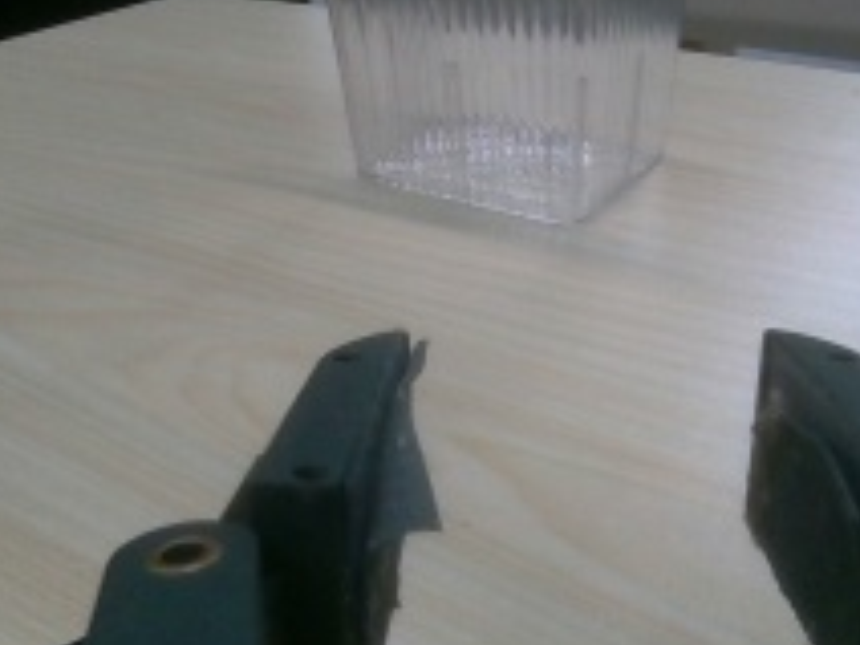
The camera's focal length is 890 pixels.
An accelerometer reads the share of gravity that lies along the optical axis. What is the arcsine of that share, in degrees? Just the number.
33
